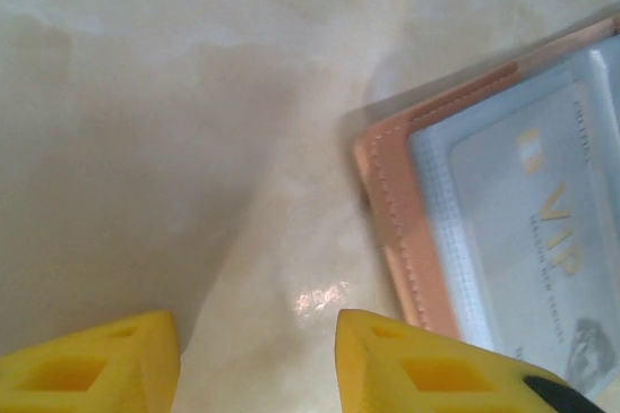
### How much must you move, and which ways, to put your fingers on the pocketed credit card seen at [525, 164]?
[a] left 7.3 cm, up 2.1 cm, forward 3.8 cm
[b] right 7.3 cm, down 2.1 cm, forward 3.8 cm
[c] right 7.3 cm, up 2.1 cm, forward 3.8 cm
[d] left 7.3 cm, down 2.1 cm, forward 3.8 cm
c

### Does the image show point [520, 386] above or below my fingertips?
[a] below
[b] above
a

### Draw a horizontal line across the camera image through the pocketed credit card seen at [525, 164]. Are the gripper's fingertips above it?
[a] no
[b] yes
a

